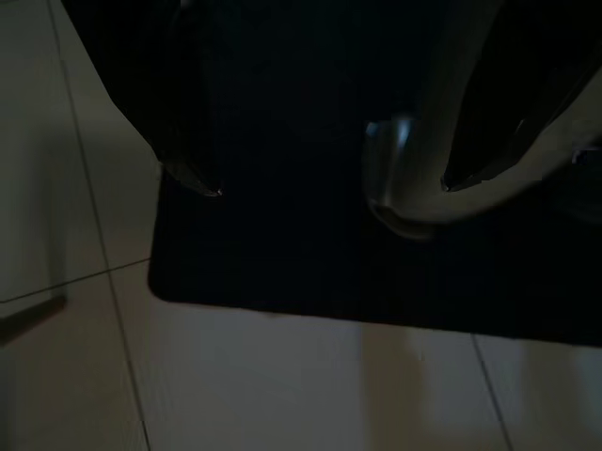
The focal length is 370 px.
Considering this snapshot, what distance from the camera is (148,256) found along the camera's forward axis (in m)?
0.725

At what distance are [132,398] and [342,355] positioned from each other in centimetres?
41.3

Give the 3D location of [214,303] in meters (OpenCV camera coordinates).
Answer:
(-0.166, 0.138, 0.719)

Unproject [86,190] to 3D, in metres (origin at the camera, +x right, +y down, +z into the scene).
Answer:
(-0.435, -0.084, 0.752)

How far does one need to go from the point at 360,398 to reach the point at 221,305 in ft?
1.012

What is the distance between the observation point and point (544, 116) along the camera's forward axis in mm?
73

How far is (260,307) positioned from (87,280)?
0.341 meters

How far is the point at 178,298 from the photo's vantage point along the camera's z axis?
739 mm

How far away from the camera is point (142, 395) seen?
71.1 cm

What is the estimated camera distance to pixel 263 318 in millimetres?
703

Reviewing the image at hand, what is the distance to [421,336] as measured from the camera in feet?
2.218

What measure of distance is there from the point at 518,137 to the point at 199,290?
71.0 cm

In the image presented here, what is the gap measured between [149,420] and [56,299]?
0.297m

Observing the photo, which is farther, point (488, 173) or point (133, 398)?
point (133, 398)

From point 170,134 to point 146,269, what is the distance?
2.310 ft

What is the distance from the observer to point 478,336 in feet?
2.188

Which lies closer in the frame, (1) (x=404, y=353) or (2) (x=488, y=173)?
(2) (x=488, y=173)

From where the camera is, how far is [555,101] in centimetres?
7.0

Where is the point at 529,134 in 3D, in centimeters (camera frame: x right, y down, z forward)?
(4.8, -2.0, 7.7)

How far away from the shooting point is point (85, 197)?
2.460 ft

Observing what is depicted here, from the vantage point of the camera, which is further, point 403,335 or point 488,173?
point 403,335
